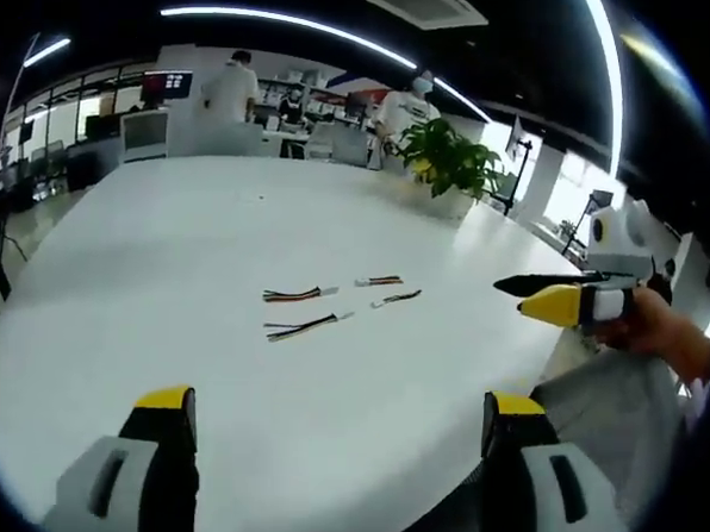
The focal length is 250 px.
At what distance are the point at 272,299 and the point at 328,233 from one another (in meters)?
0.207

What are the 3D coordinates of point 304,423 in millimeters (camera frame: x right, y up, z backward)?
(-36, -115, -155)

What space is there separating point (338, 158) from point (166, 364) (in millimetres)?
2503

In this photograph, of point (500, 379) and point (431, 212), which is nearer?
point (500, 379)

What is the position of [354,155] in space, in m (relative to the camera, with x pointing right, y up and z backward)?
(0.001, 1.154, -2.440)

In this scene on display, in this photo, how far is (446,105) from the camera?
16.771 ft

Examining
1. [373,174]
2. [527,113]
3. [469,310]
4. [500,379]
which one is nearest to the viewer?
[500,379]

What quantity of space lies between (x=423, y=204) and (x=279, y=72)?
584.3cm

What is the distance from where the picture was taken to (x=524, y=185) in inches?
170.30

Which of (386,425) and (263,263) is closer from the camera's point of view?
(386,425)

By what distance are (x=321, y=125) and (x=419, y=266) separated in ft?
9.309

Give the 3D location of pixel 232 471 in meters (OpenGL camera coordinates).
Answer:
(-0.077, -0.131, -0.105)

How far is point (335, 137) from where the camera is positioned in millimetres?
2361

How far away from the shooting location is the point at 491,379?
0.237m

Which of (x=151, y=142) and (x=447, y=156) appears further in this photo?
(x=151, y=142)

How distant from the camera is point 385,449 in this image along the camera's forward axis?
5.91 inches

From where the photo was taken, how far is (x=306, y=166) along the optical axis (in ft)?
3.213

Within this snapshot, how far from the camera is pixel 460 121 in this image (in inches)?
208.02

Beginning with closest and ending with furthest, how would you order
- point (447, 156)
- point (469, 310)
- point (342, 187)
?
point (469, 310)
point (447, 156)
point (342, 187)

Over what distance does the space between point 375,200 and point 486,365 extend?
586 millimetres

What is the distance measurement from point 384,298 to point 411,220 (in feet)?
1.296

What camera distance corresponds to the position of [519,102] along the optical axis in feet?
11.073

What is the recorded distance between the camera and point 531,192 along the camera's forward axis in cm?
421.2
